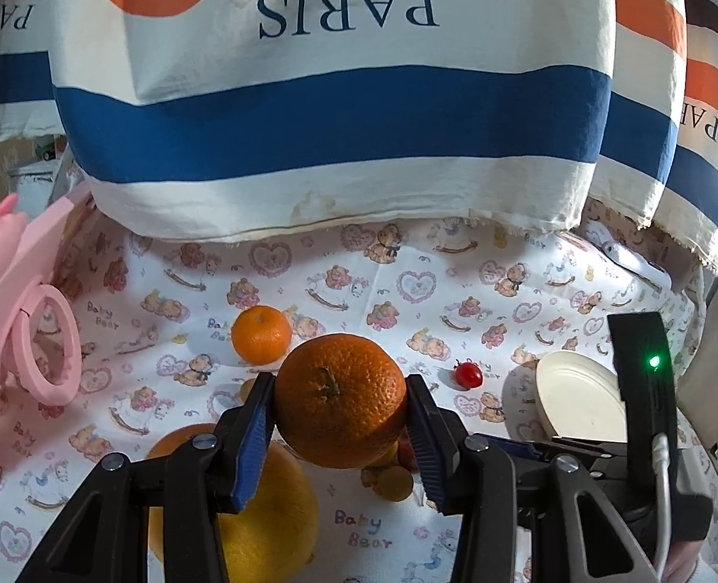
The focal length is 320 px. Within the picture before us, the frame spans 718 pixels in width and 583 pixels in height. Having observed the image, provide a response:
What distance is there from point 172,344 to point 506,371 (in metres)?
0.34

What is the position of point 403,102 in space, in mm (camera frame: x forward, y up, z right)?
(178, 120, 30)

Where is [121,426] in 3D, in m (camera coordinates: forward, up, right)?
(0.168, -0.097, -0.169)

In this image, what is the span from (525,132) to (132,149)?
0.25m

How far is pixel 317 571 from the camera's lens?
5.01 inches

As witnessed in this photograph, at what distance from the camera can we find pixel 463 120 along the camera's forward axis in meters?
0.18

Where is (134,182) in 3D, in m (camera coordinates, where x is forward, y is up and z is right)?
(0.150, 0.067, -0.133)

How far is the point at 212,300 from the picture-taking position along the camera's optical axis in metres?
0.27

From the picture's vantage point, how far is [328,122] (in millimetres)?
181

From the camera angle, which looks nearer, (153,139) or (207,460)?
(207,460)

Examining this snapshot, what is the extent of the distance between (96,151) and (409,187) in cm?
20.5

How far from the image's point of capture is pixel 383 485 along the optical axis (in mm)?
176

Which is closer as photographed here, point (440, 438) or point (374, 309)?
point (440, 438)

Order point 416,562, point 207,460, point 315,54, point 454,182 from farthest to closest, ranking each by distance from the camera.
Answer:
point 454,182 → point 315,54 → point 416,562 → point 207,460

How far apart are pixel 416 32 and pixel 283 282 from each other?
0.743ft

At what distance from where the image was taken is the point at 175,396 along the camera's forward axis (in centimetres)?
20.5

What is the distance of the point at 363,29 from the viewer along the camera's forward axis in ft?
0.52

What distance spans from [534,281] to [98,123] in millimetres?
384

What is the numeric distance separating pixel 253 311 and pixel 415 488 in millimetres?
184

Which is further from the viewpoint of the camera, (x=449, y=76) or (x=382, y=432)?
(x=449, y=76)

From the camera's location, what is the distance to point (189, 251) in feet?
0.82

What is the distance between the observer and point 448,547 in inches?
5.97

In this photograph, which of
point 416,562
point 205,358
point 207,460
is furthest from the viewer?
point 205,358
